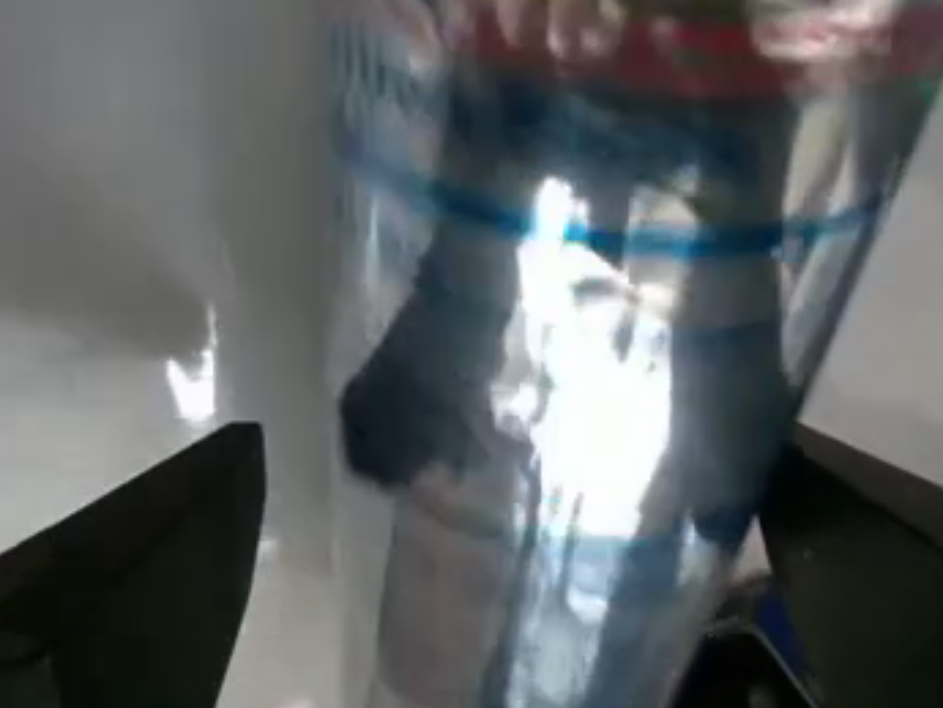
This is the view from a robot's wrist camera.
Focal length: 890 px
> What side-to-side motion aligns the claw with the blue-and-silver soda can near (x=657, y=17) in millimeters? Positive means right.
7
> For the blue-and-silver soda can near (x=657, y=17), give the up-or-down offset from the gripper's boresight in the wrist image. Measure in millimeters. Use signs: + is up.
53
